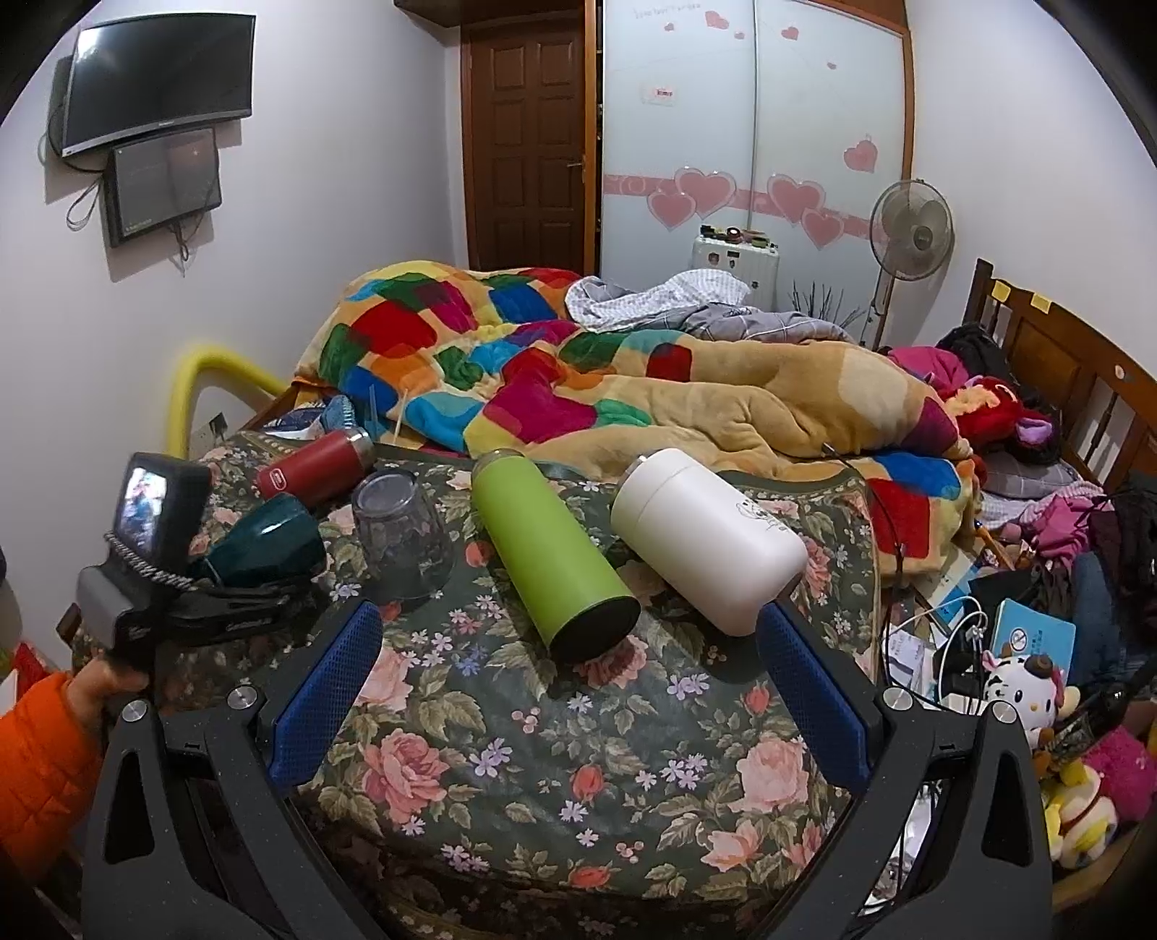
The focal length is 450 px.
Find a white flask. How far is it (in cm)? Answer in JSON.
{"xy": [716, 547], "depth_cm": 26.3}
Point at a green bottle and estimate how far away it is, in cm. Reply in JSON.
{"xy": [580, 605], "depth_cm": 24.9}
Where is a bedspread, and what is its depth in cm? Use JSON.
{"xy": [641, 791], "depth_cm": 21.3}
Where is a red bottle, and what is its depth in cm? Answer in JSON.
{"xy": [331, 465], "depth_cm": 39.3}
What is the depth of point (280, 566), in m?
0.266
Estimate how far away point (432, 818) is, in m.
0.199
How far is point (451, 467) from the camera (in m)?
0.442
